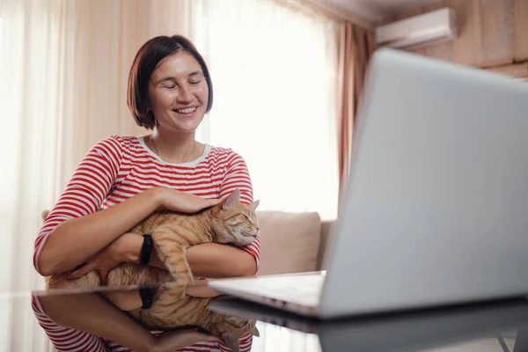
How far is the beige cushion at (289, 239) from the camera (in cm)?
207.4
